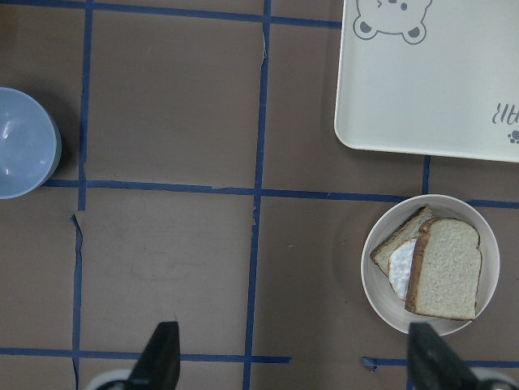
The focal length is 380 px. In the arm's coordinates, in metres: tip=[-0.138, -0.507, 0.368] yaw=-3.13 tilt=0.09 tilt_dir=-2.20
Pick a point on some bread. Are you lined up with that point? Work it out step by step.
Bread: pixel (446, 268)
Spot straight below the gripper: (257, 227)
Error right in the picture ≈ 0.253 m
Error up in the picture ≈ -0.055 m
Picture right, in the arm's axes = (cos(yaw), sin(yaw)) = (cos(-3.13), sin(-3.13)) = (-1.000, -0.012)
Picture up, in the arm's axes = (-sin(yaw), cos(yaw)) = (0.012, -1.000)
Move = error right × picture right + error up × picture up = 0.253 × (-1.000, -0.012) + (-0.055) × (0.012, -1.000) = (-0.254, 0.052) m
Goal = tip + move = (-0.138, -0.507) + (-0.254, 0.052) = (-0.392, -0.455) m
Distance to move = √((-0.254)² + 0.052²) = 0.259 m
Lined up (within 0.02 m)? 0.259 ≥ 0.02, so no
